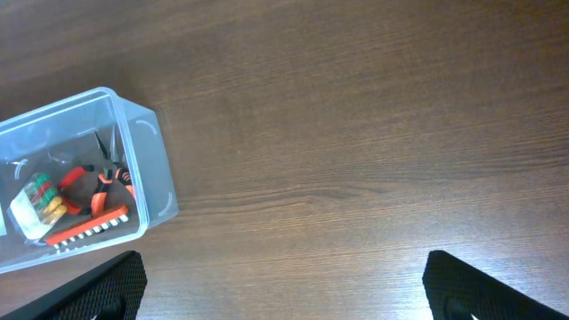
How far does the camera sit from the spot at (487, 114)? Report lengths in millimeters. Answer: 362 millimeters
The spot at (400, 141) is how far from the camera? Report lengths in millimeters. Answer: 379 millimeters
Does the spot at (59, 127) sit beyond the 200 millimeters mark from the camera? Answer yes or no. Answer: yes
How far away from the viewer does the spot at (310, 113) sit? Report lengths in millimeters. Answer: 399 millimeters
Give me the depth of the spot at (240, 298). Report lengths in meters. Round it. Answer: 0.41 meters
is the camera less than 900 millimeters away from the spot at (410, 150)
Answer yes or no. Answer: yes
